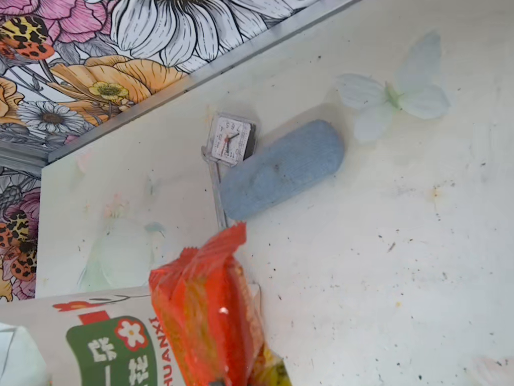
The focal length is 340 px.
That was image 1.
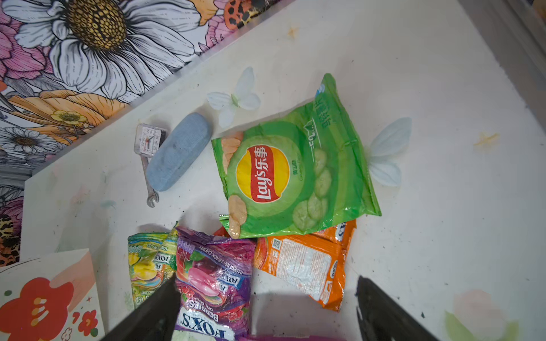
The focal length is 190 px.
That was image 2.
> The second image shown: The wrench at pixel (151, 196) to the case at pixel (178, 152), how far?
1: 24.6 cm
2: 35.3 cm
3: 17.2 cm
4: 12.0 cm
4
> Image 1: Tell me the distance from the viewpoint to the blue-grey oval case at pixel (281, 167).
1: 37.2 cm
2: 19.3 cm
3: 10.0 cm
1
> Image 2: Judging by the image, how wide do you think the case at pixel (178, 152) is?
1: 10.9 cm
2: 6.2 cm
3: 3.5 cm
2
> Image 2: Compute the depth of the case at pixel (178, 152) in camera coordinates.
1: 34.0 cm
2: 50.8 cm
1
